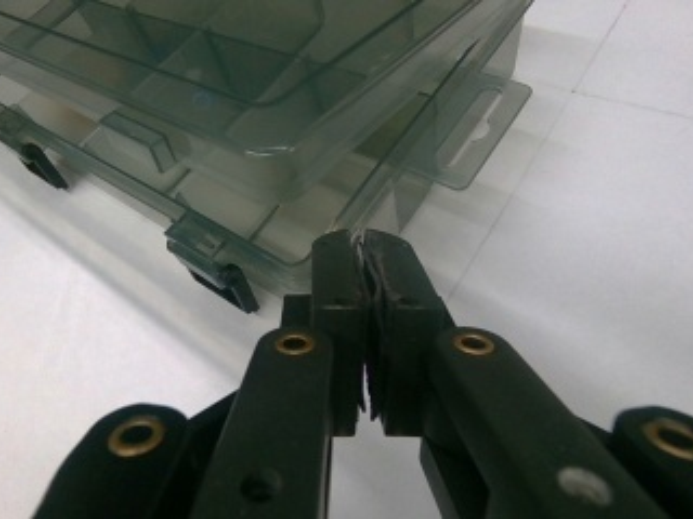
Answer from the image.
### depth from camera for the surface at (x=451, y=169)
Approx. 5.1 inches.

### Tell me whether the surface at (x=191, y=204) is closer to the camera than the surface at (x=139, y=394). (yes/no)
No.

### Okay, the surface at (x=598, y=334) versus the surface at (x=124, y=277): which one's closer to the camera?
The surface at (x=598, y=334).

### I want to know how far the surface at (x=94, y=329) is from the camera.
Approx. 6.4 inches.

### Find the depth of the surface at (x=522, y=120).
Approx. 6.9 inches.

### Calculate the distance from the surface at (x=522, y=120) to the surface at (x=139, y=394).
Approx. 6.5 inches.

